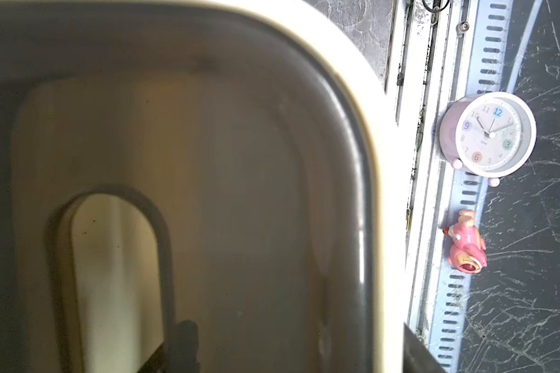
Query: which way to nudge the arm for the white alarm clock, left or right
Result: Right
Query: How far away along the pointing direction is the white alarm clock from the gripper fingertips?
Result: Approximately 9.9 in
